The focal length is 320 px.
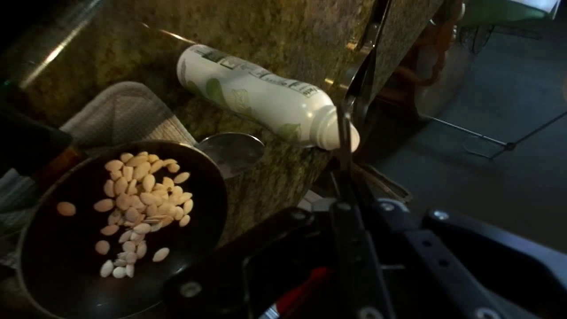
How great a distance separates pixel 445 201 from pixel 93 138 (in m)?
2.176

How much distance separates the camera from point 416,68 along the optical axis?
170.0 centimetres

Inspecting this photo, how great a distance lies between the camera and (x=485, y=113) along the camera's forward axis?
2301 mm

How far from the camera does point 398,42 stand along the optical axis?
0.670 meters

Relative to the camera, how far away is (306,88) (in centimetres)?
25.3

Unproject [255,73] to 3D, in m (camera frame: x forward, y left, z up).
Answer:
(0.283, 0.027, 0.076)

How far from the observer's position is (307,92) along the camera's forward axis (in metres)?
0.249

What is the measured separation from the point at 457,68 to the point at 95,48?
2423 millimetres

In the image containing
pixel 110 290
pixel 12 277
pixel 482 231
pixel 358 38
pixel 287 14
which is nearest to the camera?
pixel 482 231

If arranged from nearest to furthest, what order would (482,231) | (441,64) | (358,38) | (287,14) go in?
1. (482,231)
2. (287,14)
3. (358,38)
4. (441,64)

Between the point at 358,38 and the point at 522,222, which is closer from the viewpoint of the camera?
the point at 358,38

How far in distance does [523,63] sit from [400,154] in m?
1.136

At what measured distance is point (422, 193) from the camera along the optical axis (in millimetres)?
2150

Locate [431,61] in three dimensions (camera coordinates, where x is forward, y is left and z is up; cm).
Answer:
(162.0, -72.2, 49.2)

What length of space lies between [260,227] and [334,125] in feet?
0.472

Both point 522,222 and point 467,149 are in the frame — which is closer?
point 522,222

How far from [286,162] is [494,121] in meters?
2.243

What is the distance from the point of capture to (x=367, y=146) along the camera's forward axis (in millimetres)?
2422

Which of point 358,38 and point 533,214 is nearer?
point 358,38

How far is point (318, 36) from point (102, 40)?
0.301 meters

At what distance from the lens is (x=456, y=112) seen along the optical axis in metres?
2.372

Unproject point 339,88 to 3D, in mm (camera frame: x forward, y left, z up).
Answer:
(583, -95, 129)

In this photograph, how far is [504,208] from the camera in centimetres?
198.1
